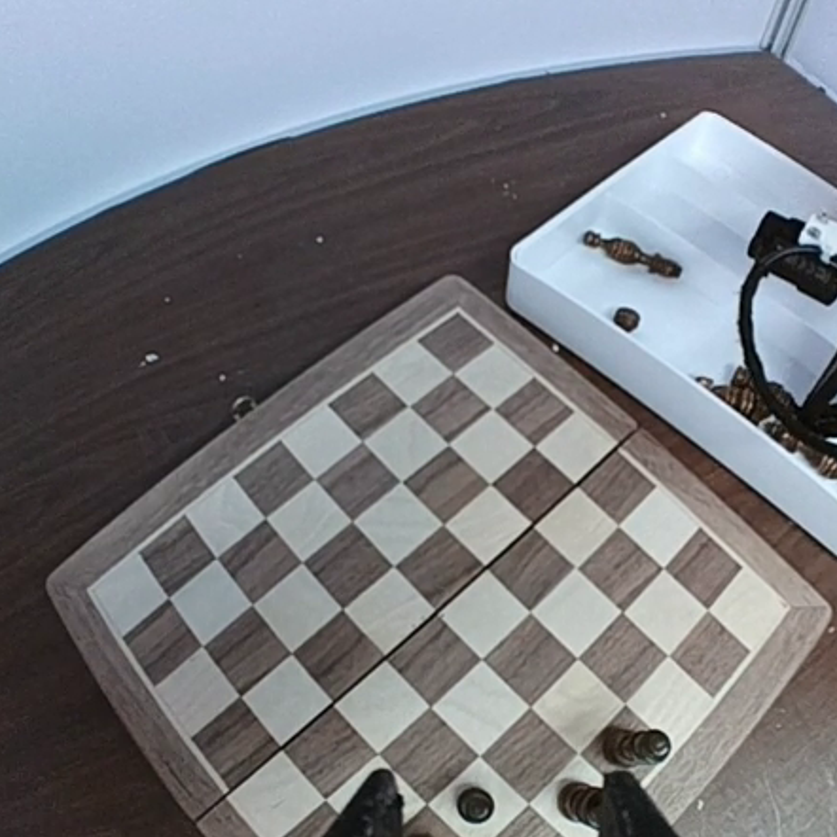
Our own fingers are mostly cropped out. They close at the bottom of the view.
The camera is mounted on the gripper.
- Please state the horizontal and vertical adjustment that aligns the gripper's axis with the small dark pawn at 578,800.
Options: right: 1.3 in, up: 5.4 in | right: 1.3 in, down: 5.4 in | left: 1.3 in, down: 5.4 in | left: 1.3 in, up: 5.4 in
- right: 1.3 in, down: 5.4 in
- Would the gripper still be short of the small dark pawn at 578,800 after advancing 8.1 in in the direction it points?
Options: Yes | No
- No
